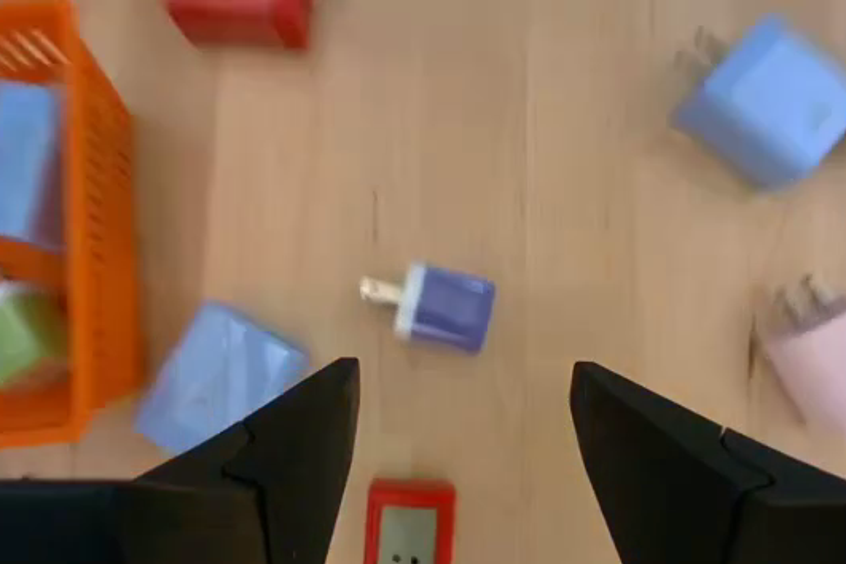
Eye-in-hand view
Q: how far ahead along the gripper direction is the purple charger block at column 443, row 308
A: About 8.4 cm
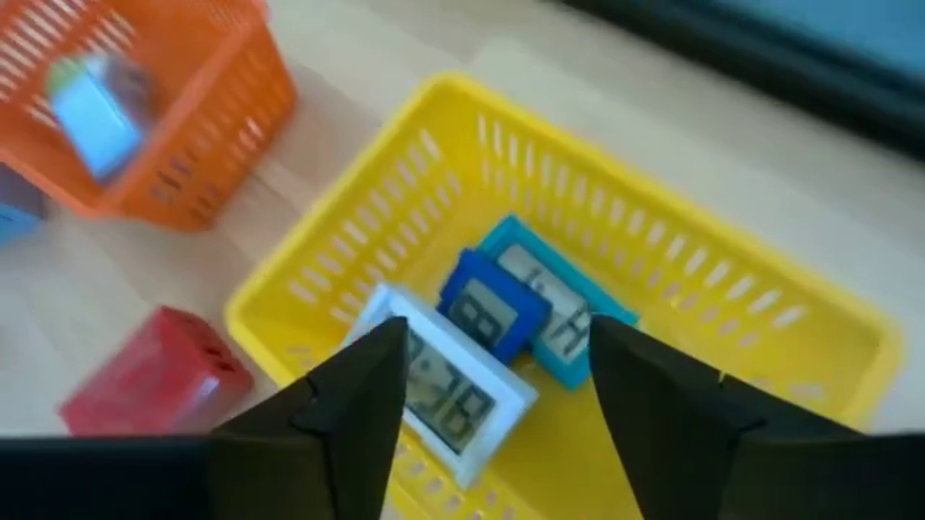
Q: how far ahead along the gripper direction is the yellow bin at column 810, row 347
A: About 1.6 cm
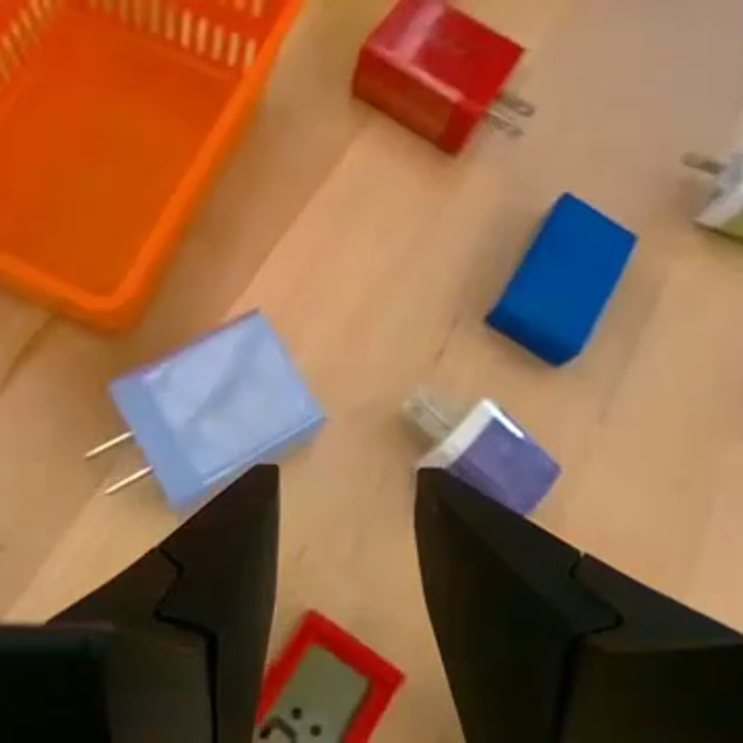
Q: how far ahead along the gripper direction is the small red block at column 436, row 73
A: About 19.1 cm
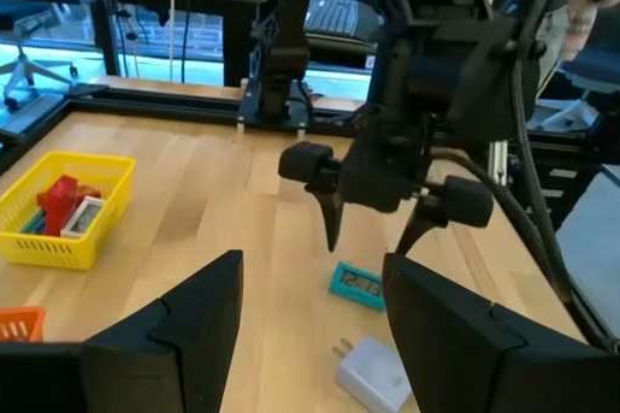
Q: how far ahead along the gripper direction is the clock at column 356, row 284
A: About 26.3 cm
